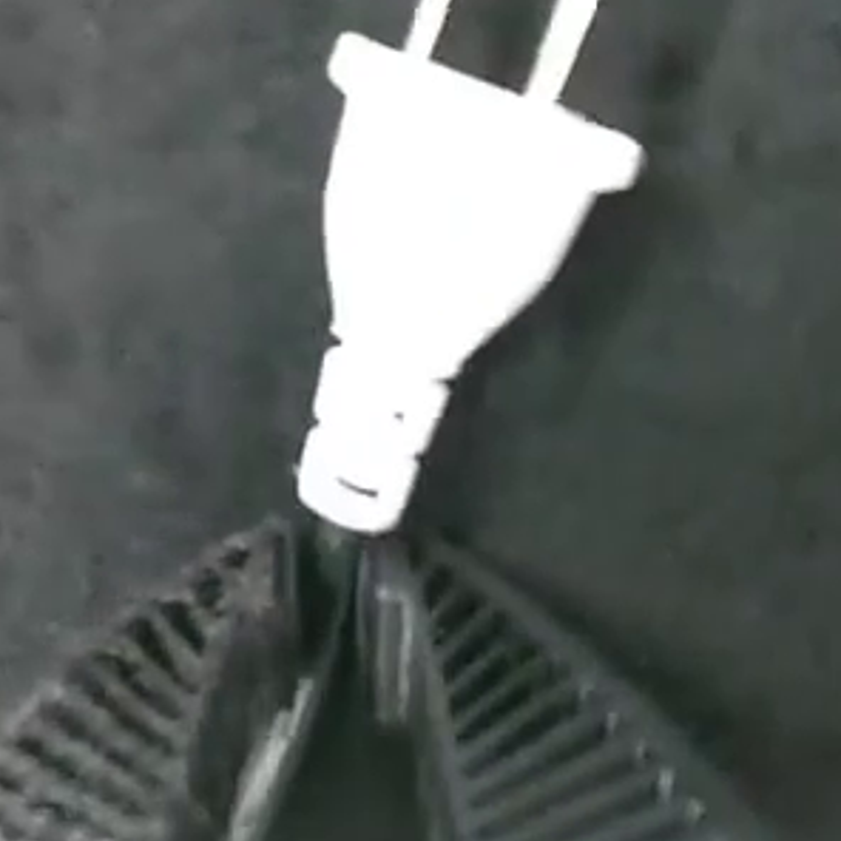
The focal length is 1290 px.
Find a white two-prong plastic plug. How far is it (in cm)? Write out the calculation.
Position in the image: (456, 220)
Endpoints: (324, 196), (588, 214)
Span in the image = √((588 − 324)² + (214 − 196)²) = 265 px
Physical span ≈ 2.1 cm
Distance = focal length × physical span / span in the image = 1290 × 2.1 / 265 = 10.2 cm
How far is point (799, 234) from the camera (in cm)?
10.6
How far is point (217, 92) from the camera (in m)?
0.115
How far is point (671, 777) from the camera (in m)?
0.094
